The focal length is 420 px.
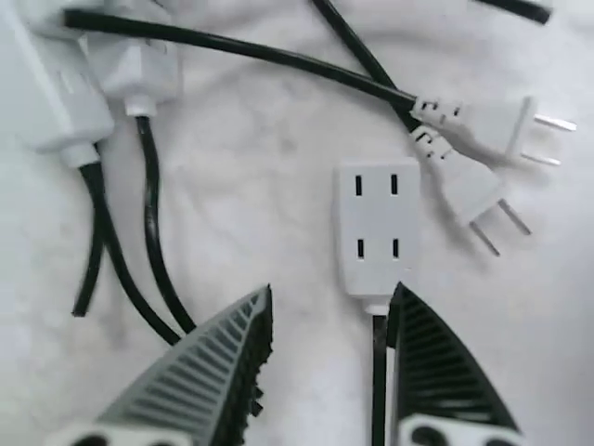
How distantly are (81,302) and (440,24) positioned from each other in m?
0.159

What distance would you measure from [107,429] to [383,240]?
103mm

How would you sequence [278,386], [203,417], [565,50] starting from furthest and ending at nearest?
1. [278,386]
2. [565,50]
3. [203,417]

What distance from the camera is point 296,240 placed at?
0.517 feet

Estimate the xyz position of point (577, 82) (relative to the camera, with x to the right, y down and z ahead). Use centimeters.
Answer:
(9.4, -4.4, 13.7)

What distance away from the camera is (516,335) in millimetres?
151

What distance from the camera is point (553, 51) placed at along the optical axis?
13.7 cm

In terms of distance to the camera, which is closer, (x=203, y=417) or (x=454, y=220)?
(x=203, y=417)

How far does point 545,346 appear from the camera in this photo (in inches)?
5.90

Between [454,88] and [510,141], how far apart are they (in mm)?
26

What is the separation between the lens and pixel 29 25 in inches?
4.73

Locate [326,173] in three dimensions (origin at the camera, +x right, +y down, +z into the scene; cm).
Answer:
(1.4, -1.6, 15.2)

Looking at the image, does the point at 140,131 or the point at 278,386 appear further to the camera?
the point at 278,386

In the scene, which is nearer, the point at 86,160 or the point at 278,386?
the point at 86,160

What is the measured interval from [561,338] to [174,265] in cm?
14.4

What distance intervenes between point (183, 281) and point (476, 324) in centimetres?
11.1

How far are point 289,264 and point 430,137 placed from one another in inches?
2.66

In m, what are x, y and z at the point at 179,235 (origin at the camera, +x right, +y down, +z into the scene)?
(-0.042, 0.007, 0.165)

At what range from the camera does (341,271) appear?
15.4 cm

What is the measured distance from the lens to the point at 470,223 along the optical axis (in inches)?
5.83

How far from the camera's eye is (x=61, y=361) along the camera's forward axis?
0.599ft

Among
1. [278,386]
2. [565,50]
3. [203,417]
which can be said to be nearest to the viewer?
[203,417]

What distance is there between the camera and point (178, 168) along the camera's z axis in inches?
6.35
